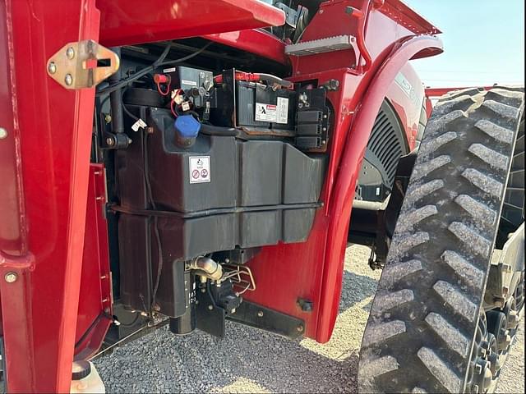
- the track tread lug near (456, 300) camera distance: 2.1 m
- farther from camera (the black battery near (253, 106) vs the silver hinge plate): the black battery
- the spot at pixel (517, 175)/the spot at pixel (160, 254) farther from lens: the spot at pixel (517, 175)
